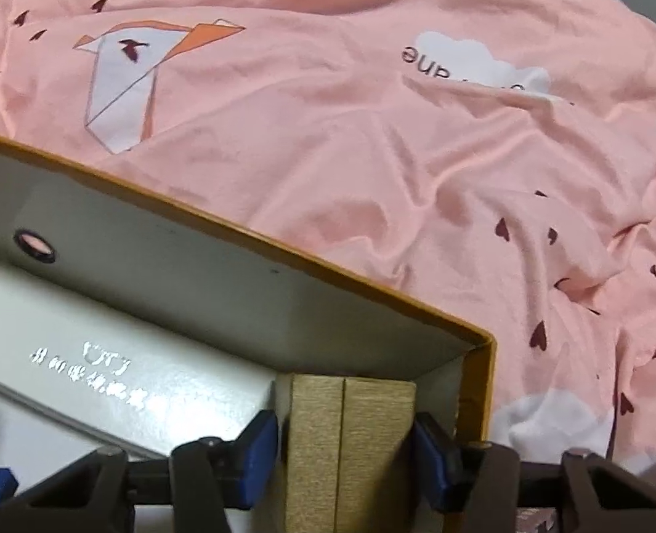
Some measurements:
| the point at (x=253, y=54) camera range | 29.1 centimetres |
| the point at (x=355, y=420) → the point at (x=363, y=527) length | 3.4 centimetres |
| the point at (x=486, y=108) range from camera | 32.4 centimetres |
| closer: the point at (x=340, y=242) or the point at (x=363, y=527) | The point at (x=363, y=527) |
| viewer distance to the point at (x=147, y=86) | 25.2 centimetres |
